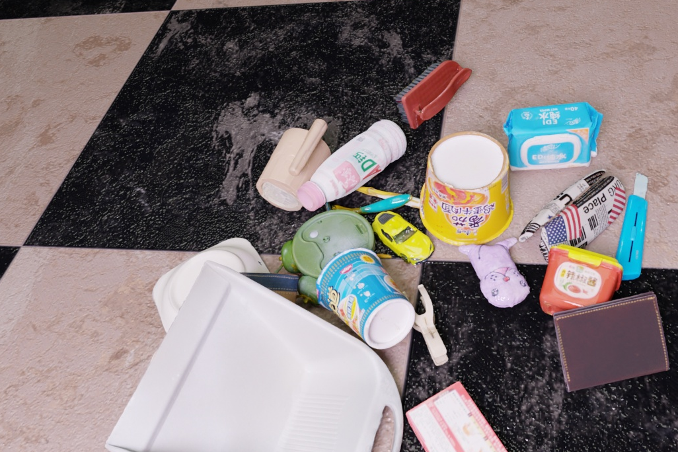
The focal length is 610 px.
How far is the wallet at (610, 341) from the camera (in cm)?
70.4
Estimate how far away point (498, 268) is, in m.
0.785
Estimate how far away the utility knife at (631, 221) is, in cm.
83.4
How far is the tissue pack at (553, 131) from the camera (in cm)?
90.2
